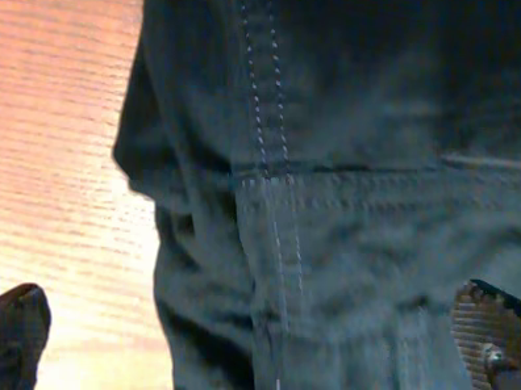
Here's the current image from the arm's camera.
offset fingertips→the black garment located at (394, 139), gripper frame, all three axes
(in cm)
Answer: right by 4.9 centimetres / up by 1.3 centimetres / forward by 6.3 centimetres
